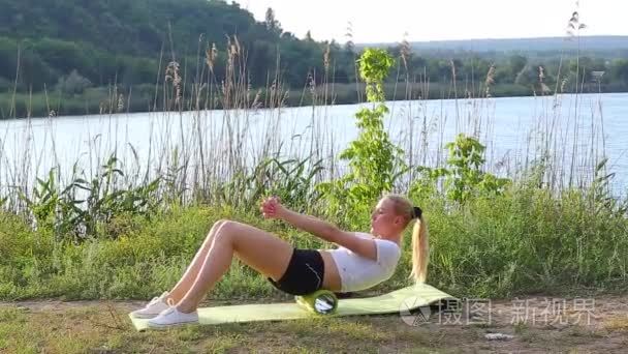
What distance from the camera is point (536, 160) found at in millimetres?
6215

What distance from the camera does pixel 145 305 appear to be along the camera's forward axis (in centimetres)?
455

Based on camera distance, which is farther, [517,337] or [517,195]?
[517,195]

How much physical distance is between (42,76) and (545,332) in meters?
6.15

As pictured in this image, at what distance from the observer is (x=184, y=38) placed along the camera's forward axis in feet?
29.9

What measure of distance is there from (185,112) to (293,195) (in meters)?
1.07

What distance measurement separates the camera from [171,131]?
6.64 m

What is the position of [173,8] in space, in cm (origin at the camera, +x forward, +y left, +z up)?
(1019, 154, 184)

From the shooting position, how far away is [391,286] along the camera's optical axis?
4.90 meters

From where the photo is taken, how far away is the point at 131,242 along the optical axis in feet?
17.8

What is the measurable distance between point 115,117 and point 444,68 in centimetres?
271

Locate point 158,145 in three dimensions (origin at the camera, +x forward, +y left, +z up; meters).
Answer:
(6.57, 1.10, 0.22)

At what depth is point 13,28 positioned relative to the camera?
10.3m

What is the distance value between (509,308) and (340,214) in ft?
5.87

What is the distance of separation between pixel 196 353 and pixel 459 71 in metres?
4.65

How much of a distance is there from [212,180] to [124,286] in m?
1.78

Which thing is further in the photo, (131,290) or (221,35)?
(221,35)

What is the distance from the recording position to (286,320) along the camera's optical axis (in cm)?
406

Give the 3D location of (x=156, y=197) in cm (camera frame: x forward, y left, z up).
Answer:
(639, 108, -14)

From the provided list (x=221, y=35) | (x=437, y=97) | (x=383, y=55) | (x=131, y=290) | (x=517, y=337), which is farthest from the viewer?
(x=221, y=35)

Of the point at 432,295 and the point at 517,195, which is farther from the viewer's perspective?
the point at 517,195

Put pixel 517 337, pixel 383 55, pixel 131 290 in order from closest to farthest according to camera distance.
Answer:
1. pixel 517 337
2. pixel 131 290
3. pixel 383 55

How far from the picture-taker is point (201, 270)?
13.0 ft
